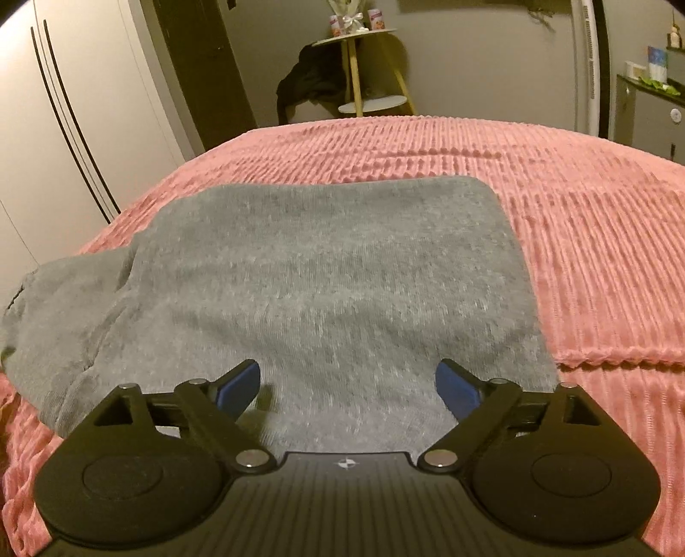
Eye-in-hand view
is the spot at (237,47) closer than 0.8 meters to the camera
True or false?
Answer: false
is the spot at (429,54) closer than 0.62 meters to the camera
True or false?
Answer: false
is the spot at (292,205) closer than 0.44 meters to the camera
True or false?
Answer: true
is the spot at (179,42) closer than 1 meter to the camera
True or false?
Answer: false
